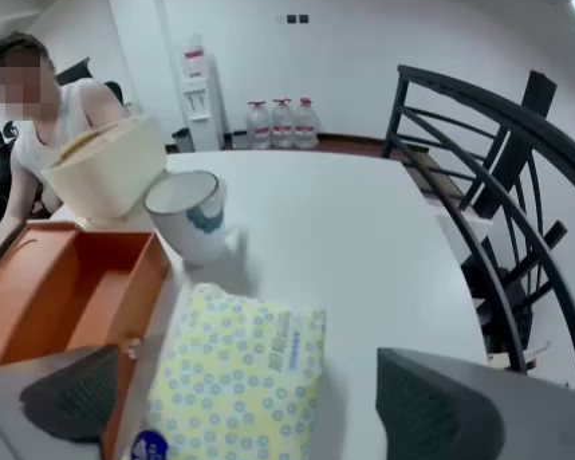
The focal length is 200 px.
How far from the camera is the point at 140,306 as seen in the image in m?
0.154

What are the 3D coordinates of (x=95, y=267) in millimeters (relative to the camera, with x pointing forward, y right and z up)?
(197, -262, -46)

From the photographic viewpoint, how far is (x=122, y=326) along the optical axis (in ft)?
0.412

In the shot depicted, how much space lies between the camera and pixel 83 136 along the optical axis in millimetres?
261

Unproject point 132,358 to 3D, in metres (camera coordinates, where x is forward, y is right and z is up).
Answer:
(0.130, -0.144, -0.122)

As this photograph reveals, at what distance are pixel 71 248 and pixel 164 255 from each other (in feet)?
0.443

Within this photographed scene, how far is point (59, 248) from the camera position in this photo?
0.154 m

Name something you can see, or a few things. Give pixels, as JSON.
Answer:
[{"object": "yellow tissue pack", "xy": [236, 415]}]

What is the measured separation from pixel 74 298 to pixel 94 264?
56 millimetres

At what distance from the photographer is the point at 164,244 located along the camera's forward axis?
238mm

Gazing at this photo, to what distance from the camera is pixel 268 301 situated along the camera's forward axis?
0.201 meters

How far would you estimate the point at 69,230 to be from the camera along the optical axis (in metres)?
0.177

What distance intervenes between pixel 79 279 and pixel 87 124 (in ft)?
1.841

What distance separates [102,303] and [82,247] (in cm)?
8.9

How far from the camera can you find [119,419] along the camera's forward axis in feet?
0.304
